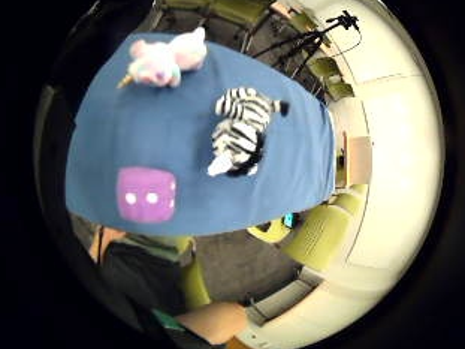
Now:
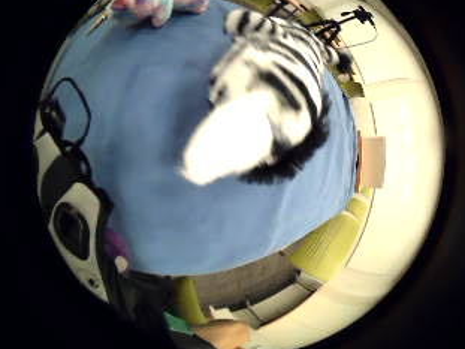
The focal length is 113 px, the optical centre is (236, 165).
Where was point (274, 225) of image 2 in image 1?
[249, 205]
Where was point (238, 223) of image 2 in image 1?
[226, 201]
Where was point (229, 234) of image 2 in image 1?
[222, 207]
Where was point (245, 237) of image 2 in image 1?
[231, 210]
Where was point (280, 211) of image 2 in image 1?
[252, 196]
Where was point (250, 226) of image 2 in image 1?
[233, 204]
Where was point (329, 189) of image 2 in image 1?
[298, 184]
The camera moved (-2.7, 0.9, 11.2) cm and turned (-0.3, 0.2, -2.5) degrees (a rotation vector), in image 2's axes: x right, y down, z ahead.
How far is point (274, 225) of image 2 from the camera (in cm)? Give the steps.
Same point in image 1: (249, 205)
Lens distortion: too large to triangulate
Depth by eye ≈ 13.8 cm
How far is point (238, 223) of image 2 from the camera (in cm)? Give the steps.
Same point in image 1: (226, 201)
Lens distortion: too large to triangulate
Depth by eye ≈ 11.5 cm
